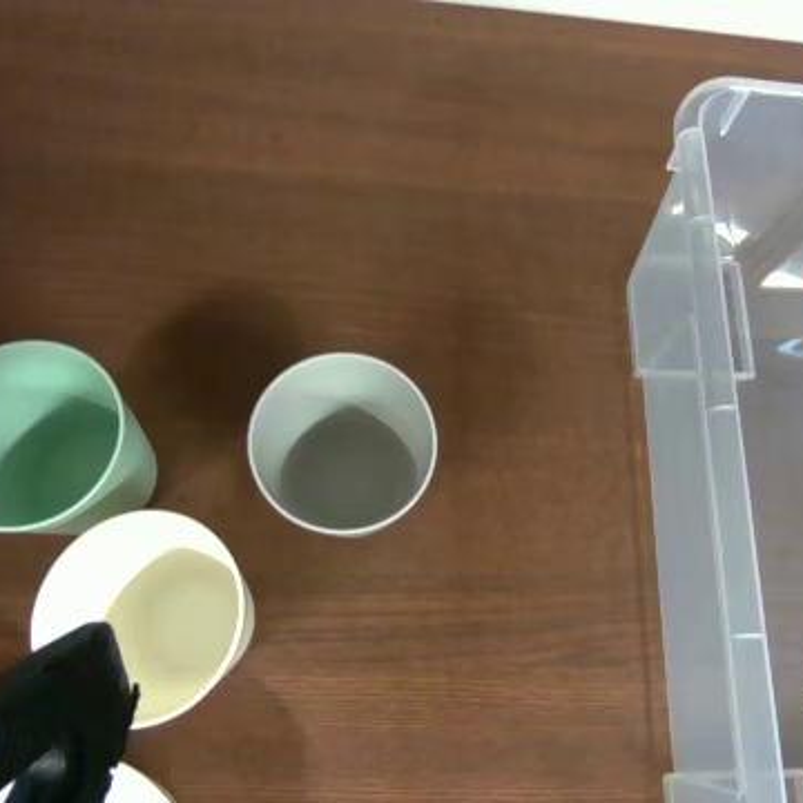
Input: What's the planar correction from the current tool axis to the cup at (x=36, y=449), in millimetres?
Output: 217 to the left; 102 down
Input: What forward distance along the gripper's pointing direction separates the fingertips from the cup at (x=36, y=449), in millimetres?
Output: 234
